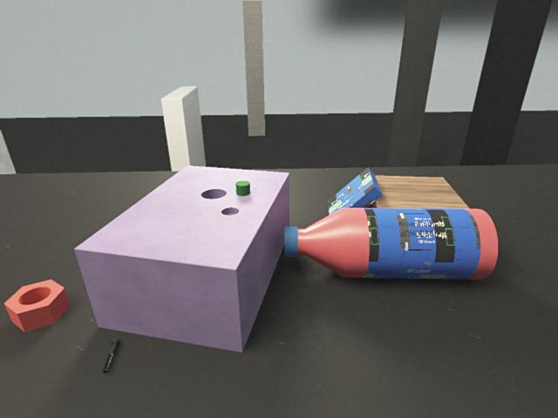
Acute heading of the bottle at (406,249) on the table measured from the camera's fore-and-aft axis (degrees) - 88°
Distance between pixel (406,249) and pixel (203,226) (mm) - 181 mm
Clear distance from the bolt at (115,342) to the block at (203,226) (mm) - 12 mm
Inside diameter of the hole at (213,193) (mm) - 26 mm
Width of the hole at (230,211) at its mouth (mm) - 16 mm
